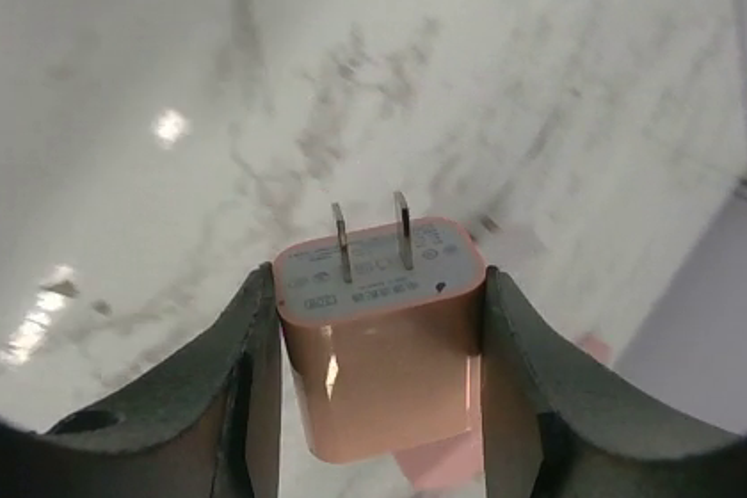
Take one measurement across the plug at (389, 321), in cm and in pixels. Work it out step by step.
True size ≈ 4.8 cm
Edges: (368, 228), (417, 445)
Size in the image = √((417 − 368)² + (445 − 228)²) = 222 px
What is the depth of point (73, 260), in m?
0.243
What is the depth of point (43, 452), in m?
0.041
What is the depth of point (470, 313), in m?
0.135
